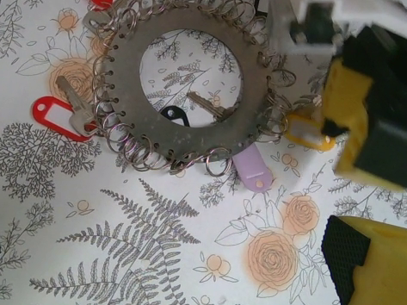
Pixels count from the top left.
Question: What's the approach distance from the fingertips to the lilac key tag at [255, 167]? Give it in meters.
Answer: Around 0.136 m forward.

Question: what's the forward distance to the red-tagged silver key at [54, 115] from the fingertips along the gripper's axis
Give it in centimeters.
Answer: Approx. 15.0 cm.

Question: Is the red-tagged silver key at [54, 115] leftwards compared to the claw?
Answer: Yes

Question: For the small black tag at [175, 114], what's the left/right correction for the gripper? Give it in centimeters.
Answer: Roughly 1.4 cm right for the small black tag at [175, 114].

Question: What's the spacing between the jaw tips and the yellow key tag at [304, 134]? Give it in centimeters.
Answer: It measures 21.4 cm.

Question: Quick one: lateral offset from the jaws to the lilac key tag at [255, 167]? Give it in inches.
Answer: 2.9 in right, approximately.

